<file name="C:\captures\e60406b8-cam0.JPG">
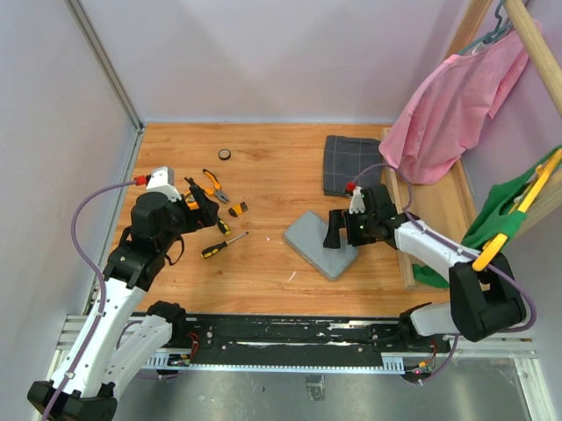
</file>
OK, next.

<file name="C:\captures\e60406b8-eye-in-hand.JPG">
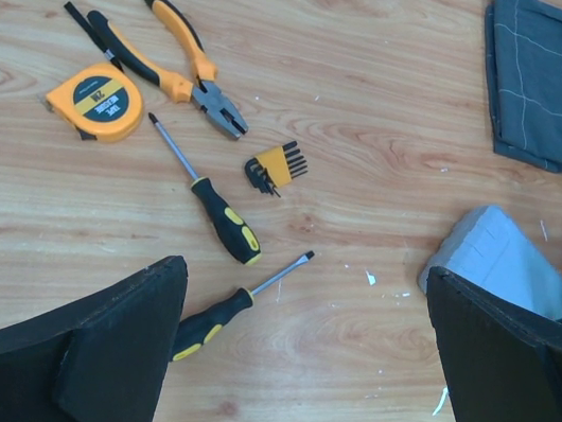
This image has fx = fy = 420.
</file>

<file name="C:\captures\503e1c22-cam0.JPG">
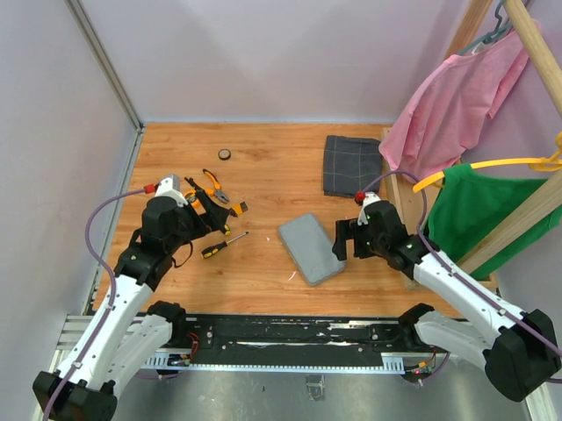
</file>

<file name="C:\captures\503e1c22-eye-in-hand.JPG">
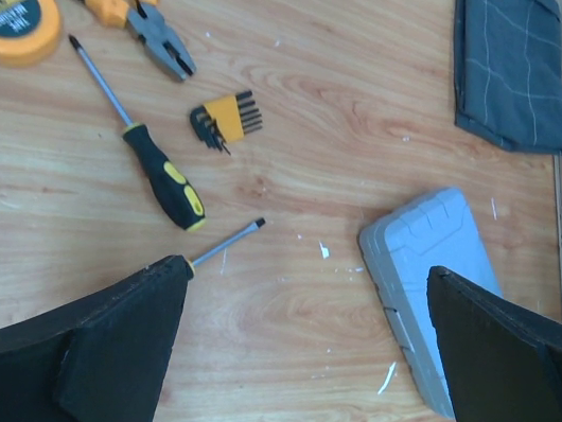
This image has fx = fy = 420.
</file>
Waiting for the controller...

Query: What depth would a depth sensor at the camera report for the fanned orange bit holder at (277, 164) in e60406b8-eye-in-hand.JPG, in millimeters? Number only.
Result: 390
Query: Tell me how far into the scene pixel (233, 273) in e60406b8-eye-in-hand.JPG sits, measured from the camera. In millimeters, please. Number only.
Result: 360
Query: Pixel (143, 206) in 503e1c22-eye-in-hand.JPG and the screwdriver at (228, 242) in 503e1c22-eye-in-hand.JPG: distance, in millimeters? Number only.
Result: 68
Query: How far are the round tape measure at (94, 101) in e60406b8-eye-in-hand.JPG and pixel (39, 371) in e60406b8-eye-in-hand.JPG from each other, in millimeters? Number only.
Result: 310
